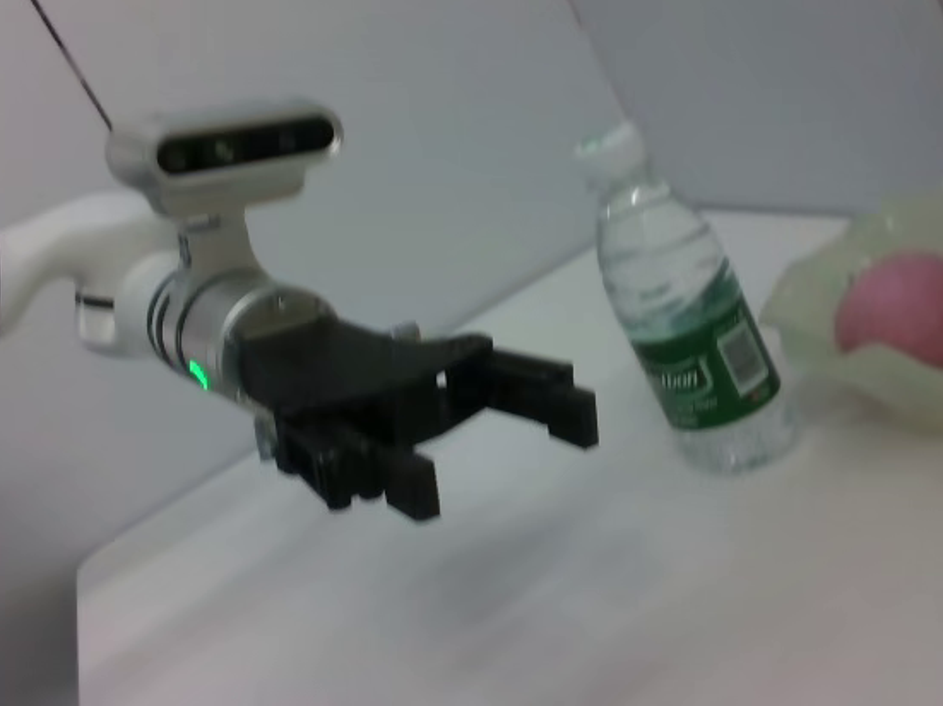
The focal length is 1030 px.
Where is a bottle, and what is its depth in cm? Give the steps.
Position in the image: (670, 279)
Endpoints: (602, 139), (756, 465)
Apparent size = sqrt((756 - 602)**2 + (465 - 139)**2) = 361 px
Actual size ~ 17.8 cm
Depth = focal length * actual size / apparent size = 1030 * 17.8 / 361 = 50.8 cm
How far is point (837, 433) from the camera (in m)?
0.508
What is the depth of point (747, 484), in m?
0.504
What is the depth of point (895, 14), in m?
0.605
